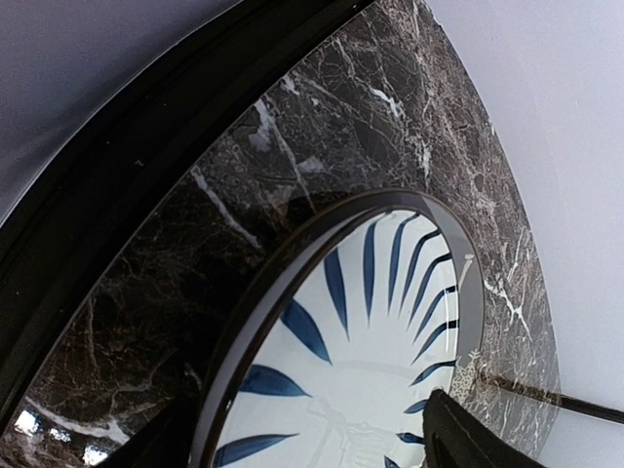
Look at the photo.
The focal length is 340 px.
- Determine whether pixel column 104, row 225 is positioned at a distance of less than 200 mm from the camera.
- Yes
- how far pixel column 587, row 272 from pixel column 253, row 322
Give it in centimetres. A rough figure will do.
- Approx. 48 cm
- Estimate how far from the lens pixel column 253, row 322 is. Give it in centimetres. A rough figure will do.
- Approx. 10 cm
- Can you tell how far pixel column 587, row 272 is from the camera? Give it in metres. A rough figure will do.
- Approx. 0.35 m
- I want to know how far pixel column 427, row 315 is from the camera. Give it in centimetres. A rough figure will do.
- Approx. 19 cm
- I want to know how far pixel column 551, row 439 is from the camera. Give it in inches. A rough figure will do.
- Approx. 27 in
